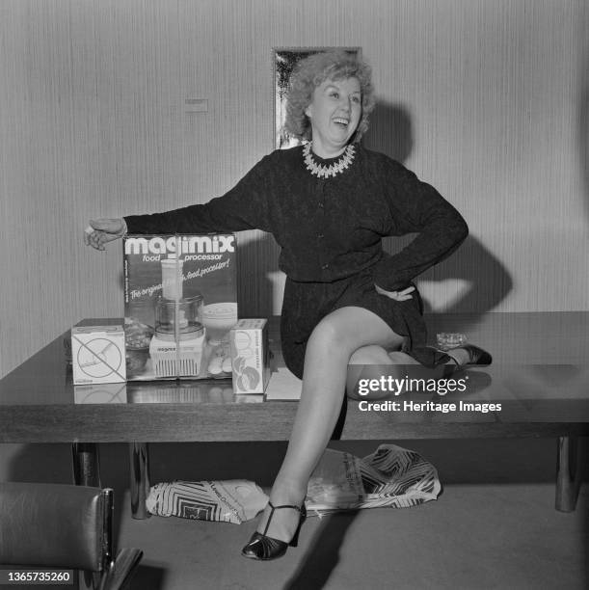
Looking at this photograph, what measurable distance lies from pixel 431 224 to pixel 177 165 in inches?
60.7

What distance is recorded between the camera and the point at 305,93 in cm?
231

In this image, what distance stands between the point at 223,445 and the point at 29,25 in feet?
5.96

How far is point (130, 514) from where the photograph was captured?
2596mm

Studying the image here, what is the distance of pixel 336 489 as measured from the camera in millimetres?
2635

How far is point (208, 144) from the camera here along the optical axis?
342 cm

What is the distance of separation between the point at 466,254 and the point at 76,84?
173cm

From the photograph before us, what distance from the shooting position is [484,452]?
10.2 ft

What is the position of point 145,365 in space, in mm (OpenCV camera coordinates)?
(-386, 183, 2201)

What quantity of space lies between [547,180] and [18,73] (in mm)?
2177

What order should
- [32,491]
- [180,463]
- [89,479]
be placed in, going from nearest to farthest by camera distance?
[32,491] → [89,479] → [180,463]

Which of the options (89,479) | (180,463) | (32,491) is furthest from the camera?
(180,463)

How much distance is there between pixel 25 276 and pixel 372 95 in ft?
6.01

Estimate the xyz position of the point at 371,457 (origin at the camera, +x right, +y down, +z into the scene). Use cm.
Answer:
(26, 56, 292)

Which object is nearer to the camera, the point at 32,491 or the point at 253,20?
the point at 32,491

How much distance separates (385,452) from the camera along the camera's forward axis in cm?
293

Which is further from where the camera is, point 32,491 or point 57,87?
point 57,87

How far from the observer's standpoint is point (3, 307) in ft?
11.6

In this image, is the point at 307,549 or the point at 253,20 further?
the point at 253,20

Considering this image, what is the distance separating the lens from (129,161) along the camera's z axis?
341cm

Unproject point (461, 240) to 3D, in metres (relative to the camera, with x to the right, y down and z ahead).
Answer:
(0.42, -0.14, 2.16)

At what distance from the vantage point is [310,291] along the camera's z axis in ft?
7.48

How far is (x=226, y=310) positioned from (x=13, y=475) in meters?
1.20
